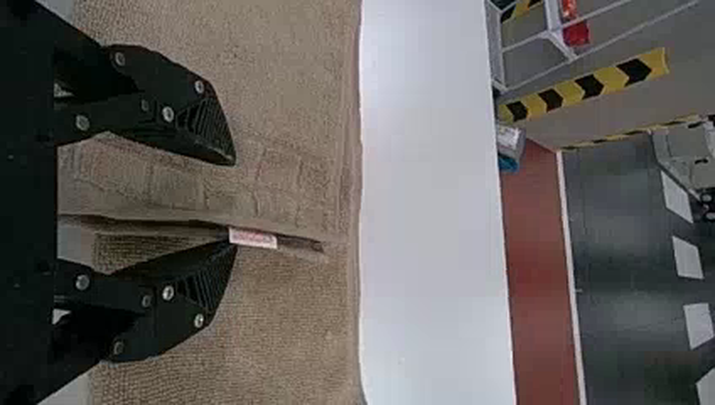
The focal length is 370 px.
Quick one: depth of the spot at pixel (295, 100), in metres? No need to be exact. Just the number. 0.25
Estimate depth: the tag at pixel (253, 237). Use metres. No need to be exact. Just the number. 0.21
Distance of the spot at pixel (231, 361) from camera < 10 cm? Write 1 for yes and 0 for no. 0
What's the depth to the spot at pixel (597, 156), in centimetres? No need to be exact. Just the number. 346
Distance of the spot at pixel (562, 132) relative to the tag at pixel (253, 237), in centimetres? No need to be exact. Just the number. 254
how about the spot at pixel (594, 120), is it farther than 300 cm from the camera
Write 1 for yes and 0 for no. 0
